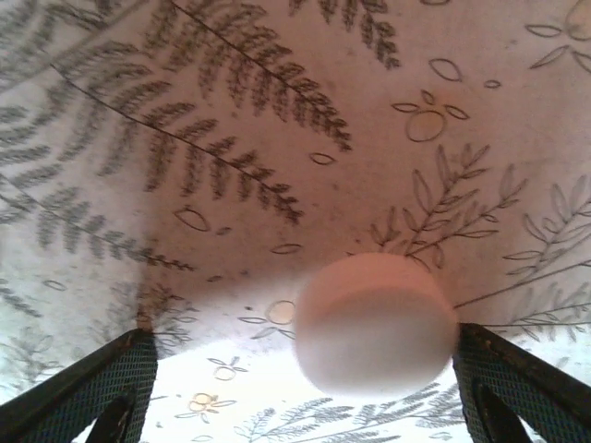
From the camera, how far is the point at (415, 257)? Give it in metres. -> 0.087m.
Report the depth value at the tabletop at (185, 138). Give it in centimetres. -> 7.3cm.
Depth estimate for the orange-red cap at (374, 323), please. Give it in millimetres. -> 81mm.
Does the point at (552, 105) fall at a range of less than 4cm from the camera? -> No.
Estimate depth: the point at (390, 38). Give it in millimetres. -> 66mm.
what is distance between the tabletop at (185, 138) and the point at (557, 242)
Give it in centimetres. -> 9.0cm.
